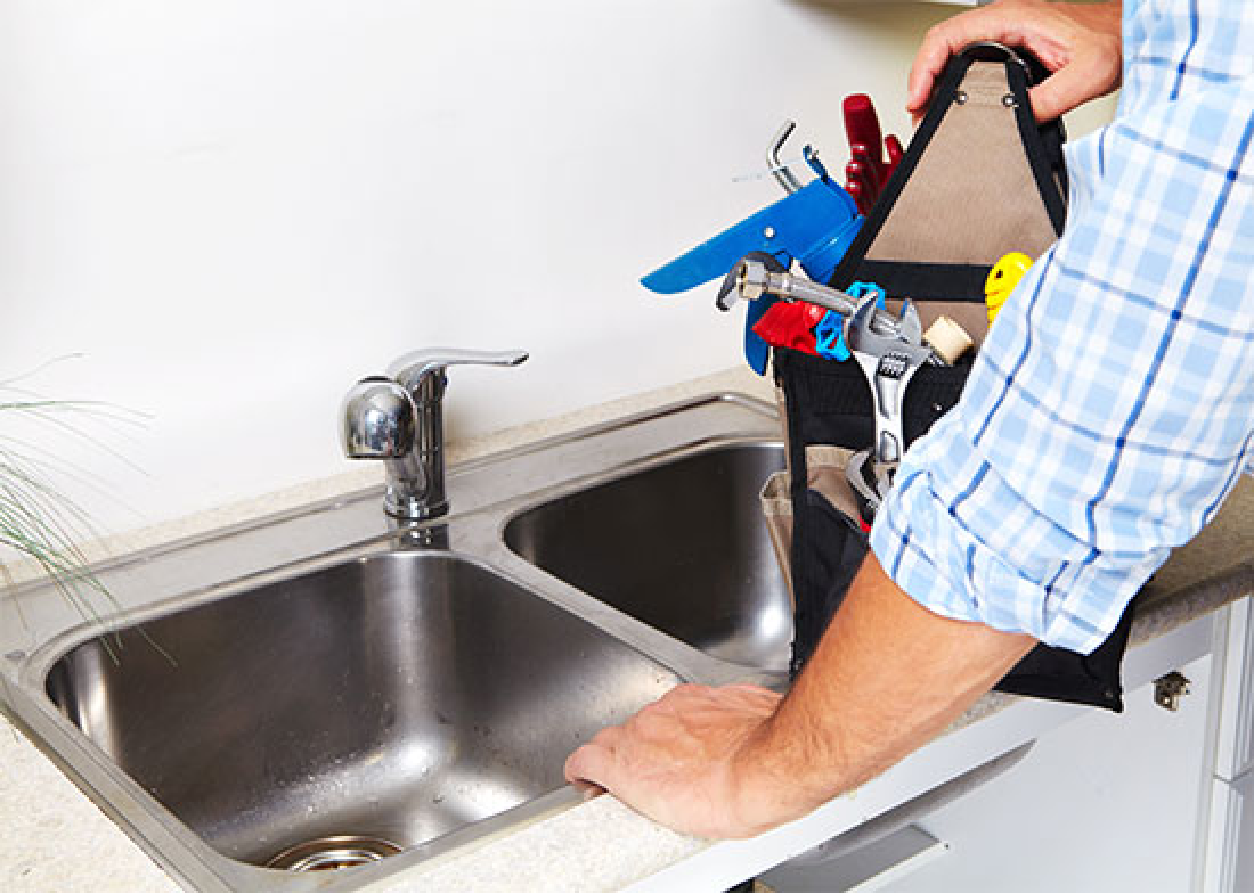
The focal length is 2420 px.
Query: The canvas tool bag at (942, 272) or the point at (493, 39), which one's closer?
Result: canvas tool bag at (942, 272)
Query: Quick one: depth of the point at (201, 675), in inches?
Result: 72.8
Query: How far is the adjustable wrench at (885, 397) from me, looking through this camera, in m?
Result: 1.620
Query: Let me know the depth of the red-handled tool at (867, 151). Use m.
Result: 1.684
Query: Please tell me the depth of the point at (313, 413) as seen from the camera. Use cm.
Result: 202.1
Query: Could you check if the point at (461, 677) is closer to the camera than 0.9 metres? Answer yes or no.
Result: No.
